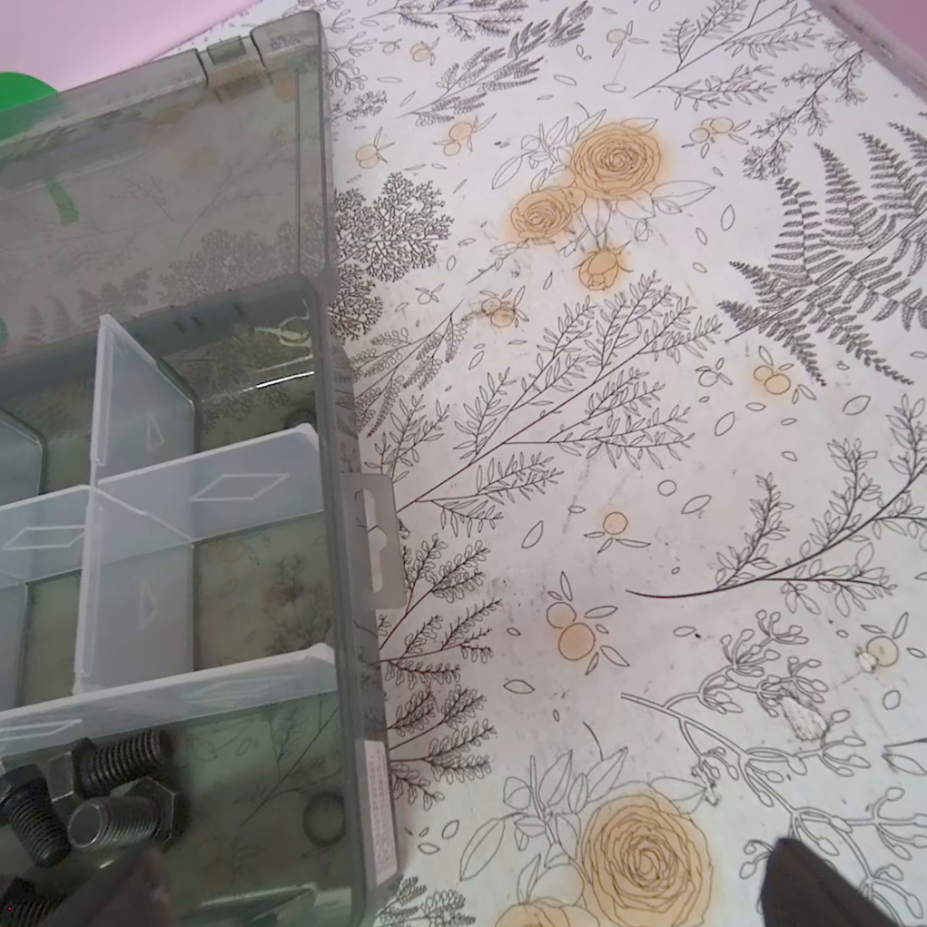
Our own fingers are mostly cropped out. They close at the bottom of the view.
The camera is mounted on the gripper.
Along the gripper's pointing direction, would the grey organiser box at pixel (7,519) lie beyond a 6.5 in advance?
(A) Yes
(B) No
Answer: (B) No
Is the target, the grey organiser box at pixel (7,519), left or right of where the fingers are?
(A) right
(B) left
Answer: (B) left
